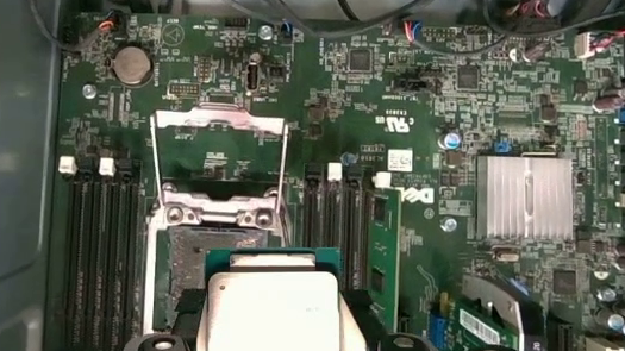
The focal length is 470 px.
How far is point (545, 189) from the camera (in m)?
0.239
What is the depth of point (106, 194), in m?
0.249
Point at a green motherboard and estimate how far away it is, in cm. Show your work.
Pixel: (395, 143)
Opposite edges: (56, 183), (617, 204)
Apparent size = sqrt((617 - 56)^2 + (204 - 183)^2) = 561 px
Actual size ≈ 29.8 cm
Depth = focal length * actual size / apparent size = 470 * 29.8 / 561 = 25.0 cm
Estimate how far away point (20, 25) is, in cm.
21.7
